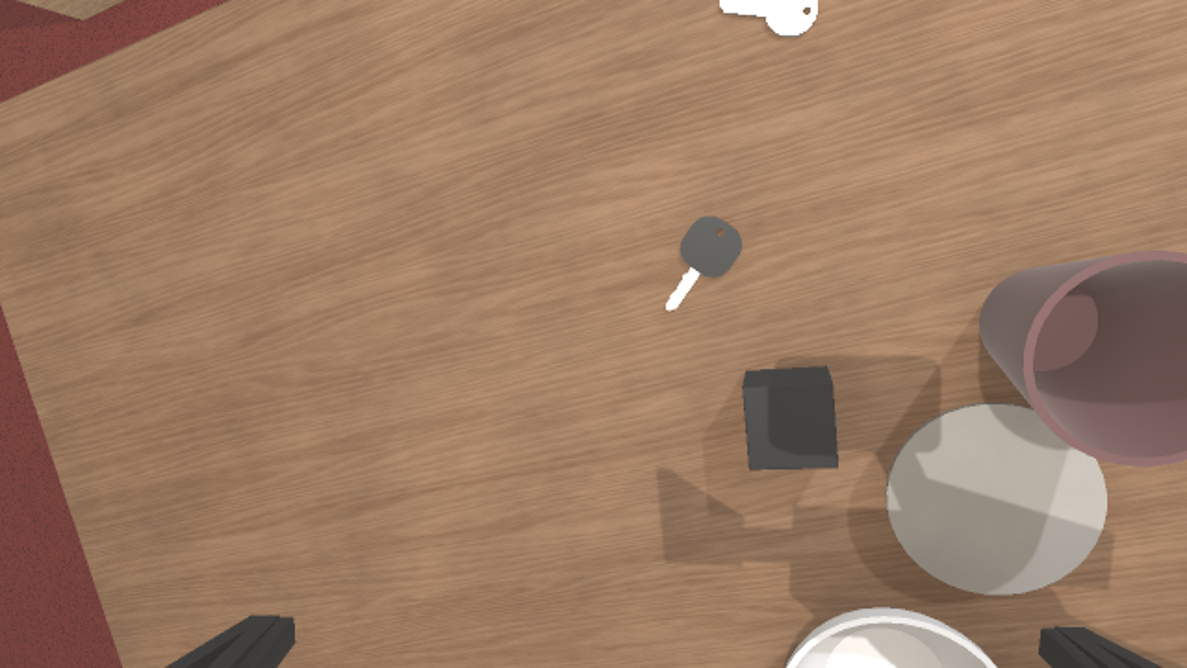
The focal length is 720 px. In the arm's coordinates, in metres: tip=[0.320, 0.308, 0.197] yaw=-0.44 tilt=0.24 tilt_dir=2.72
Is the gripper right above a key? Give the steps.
Key: at (705, 253)
Where the gripper would land: (743, 345)
Offset right in the picture ~ -0.020 m
Offset up in the picture ~ 0.046 m
Picture right, in the arm's axes = (cos(yaw), sin(yaw)) = (cos(-0.44), sin(-0.44)) = (0.905, -0.426)
Picture up, in the arm's axes = (-sin(yaw), cos(yaw)) = (0.426, 0.905)
Move = offset right * picture right + offset up * picture up = -0.020 * (0.905, -0.426) + 0.046 * (0.426, 0.905) = (0.001, 0.050) m
Goal = tip + move = (0.320, 0.308) + (0.001, 0.050) = (0.321, 0.358) m
Length of the move = sqrt(0.001**2 + 0.050**2) = 0.050 m
Lined up (within 0.02 m)? 0.050 >= 0.02, so no
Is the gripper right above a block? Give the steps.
Block: at (791, 418)
Where the gripper would land: (743, 345)
Offset right in the picture ~ 0.023 m
Offset up in the picture ~ -0.026 m
Picture right, in the arm's axes = (cos(yaw), sin(yaw)) = (cos(-0.44), sin(-0.44)) = (0.905, -0.426)
Picture up, in the arm's axes = (-sin(yaw), cos(yaw)) = (0.426, 0.905)
Move = offset right * picture right + offset up * picture up = 0.023 * (0.905, -0.426) + (-0.026) * (0.426, 0.905) = (0.010, -0.033) m
Goal = tip + move = (0.320, 0.308) + (0.010, -0.033) = (0.330, 0.275) m
Length of the move = sqrt(0.010**2 + (-0.033)**2) = 0.034 m
Lined up (within 0.02 m)? 0.034 >= 0.02, so no
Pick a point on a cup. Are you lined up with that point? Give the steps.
Cup: at (1098, 351)
Where the gripper would land: (743, 345)
Offset right in the picture ~ 0.152 m
Offset up in the picture ~ 0.006 m
Picture right, in the arm's axes = (cos(yaw), sin(yaw)) = (cos(-0.44), sin(-0.44)) = (0.905, -0.426)
Picture up, in the arm's axes = (-sin(yaw), cos(yaw)) = (0.426, 0.905)
Move = offset right * picture right + offset up * picture up = 0.152 * (0.905, -0.426) + 0.006 * (0.426, 0.905) = (0.140, -0.059) m
Goal = tip + move = (0.320, 0.308) + (0.140, -0.059) = (0.460, 0.249) m
Length of the move = sqrt(0.140**2 + (-0.059)**2) = 0.152 m
Lined up (within 0.02 m)? 0.152 >= 0.02, so no
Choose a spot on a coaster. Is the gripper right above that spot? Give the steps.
Coaster: at (995, 500)
Where the gripper would land: (743, 345)
Offset right in the picture ~ 0.119 m
Offset up in the picture ~ -0.068 m
Picture right, in the arm's axes = (cos(yaw), sin(yaw)) = (cos(-0.44), sin(-0.44)) = (0.905, -0.426)
Picture up, in the arm's axes = (-sin(yaw), cos(yaw)) = (0.426, 0.905)
Move = offset right * picture right + offset up * picture up = 0.119 * (0.905, -0.426) + (-0.068) * (0.426, 0.905) = (0.079, -0.112) m
Goal = tip + move = (0.320, 0.308) + (0.079, -0.112) = (0.399, 0.196) m
Length of the move = sqrt(0.079**2 + (-0.112)**2) = 0.137 m
Lined up (within 0.02 m)? 0.137 >= 0.02, so no
